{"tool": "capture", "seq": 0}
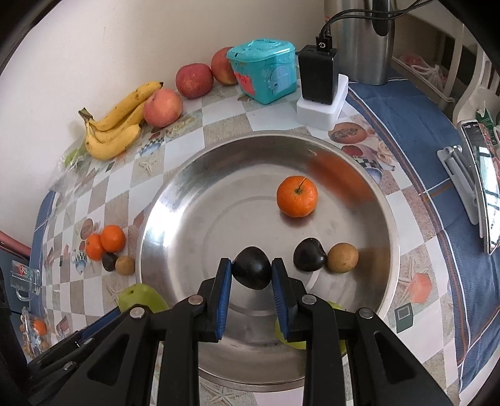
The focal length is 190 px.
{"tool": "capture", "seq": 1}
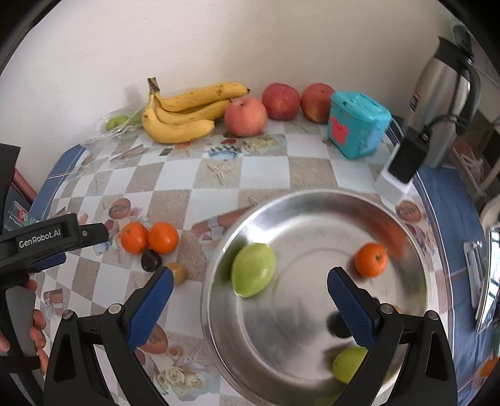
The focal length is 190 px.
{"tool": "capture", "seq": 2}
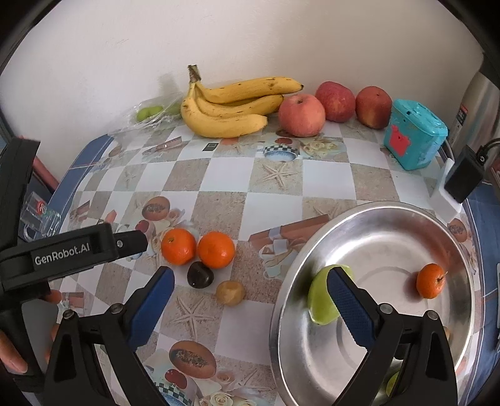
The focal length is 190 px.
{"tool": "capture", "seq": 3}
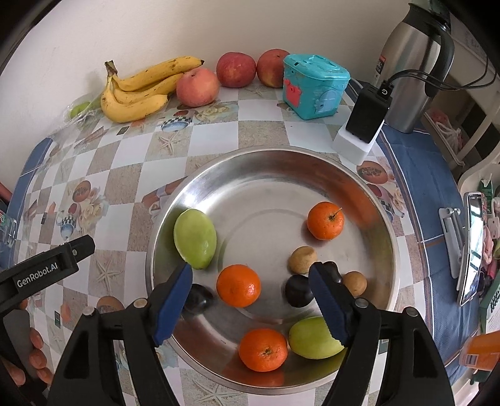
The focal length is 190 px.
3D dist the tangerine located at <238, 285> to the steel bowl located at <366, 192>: 0.15 m
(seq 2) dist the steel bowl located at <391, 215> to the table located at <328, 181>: 0.09 m
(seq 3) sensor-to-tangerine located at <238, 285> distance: 0.14 m
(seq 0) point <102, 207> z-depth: 0.26 m
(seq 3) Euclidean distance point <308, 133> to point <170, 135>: 0.20 m
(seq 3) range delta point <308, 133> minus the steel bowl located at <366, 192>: 0.08 m
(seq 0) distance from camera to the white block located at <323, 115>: 0.19 m
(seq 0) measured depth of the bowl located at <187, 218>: 0.20 m
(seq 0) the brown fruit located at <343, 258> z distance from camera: 0.13 m
